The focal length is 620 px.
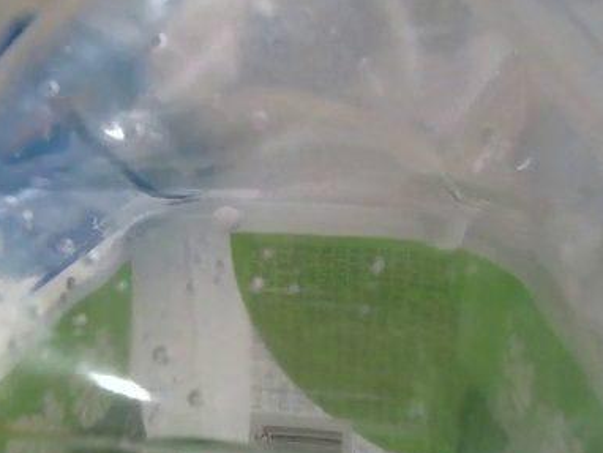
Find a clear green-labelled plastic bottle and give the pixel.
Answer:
[303,340]

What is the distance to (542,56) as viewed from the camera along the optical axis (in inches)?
6.03

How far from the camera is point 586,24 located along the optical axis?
14.8 cm

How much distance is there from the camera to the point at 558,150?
15.2 cm

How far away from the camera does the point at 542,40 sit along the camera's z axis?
15.3 centimetres

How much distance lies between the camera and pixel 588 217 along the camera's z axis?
0.493 feet

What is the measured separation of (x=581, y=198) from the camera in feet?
0.49
